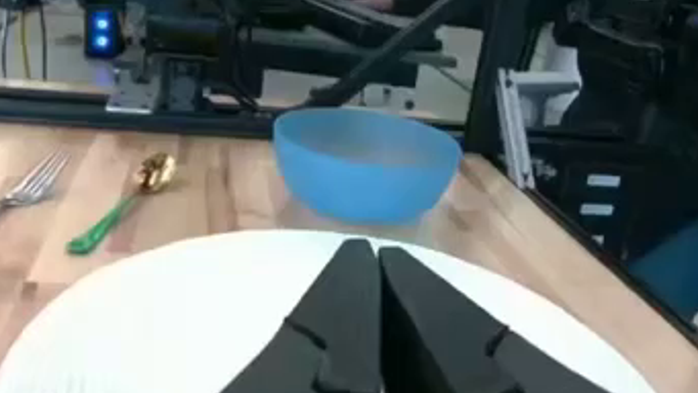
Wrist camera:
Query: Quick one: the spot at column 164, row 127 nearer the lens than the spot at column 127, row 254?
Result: no
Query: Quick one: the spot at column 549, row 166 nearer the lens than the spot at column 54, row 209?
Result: no
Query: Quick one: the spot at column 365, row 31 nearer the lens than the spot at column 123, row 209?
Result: no
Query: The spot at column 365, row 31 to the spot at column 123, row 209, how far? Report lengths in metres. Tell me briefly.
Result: Somewhere around 0.428 metres.
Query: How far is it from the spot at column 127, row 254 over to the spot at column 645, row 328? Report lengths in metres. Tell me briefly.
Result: Estimated: 0.307 metres.
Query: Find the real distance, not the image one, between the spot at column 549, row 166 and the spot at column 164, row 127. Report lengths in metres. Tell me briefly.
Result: About 0.438 metres, straight-line.
